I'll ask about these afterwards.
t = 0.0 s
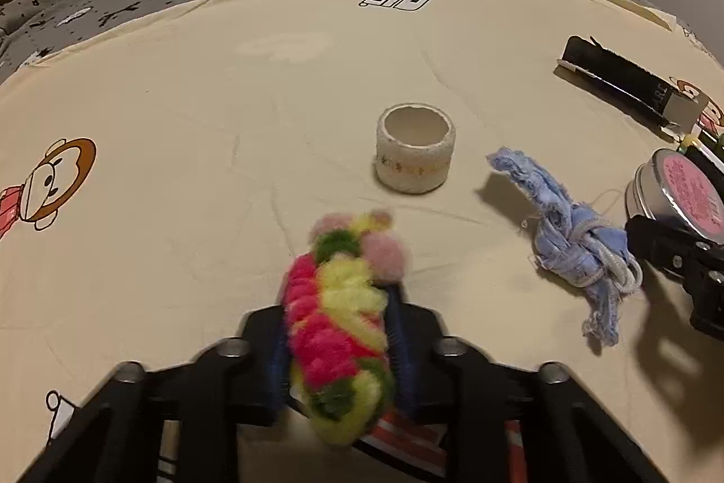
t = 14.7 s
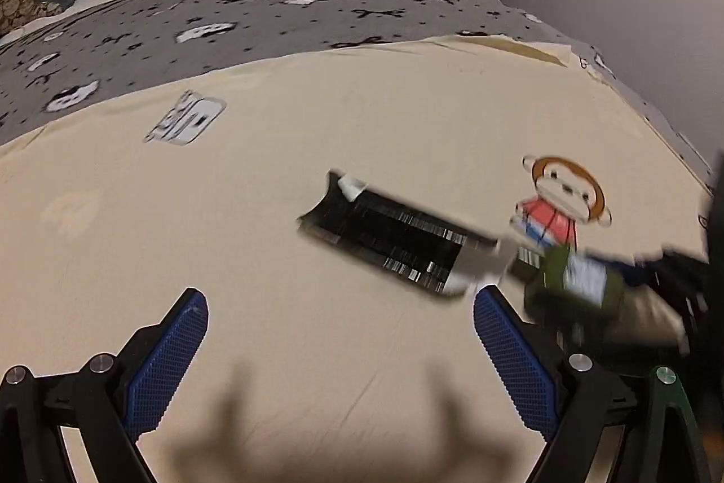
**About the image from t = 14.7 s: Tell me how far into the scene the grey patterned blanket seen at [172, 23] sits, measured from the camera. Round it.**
It's roughly 20 in from the lens.

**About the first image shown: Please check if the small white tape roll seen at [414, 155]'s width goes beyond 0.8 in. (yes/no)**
yes

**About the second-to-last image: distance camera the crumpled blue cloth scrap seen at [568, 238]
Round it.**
4 in.

